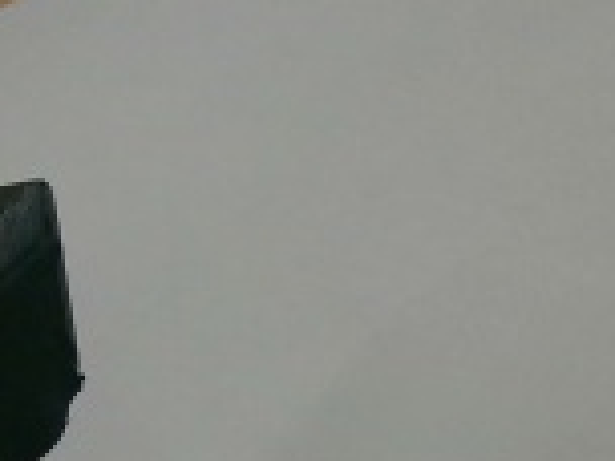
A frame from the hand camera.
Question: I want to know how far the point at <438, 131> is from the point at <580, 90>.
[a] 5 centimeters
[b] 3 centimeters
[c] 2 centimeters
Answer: a

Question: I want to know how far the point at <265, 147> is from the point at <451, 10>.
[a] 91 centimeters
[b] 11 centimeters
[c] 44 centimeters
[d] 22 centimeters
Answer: b

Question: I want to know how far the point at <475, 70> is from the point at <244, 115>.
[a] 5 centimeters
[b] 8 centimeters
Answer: b

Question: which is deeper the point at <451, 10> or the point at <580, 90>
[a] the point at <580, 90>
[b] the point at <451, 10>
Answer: b

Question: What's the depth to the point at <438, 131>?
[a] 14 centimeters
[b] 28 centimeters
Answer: b

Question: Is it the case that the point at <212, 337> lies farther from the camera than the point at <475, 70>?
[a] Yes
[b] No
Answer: b

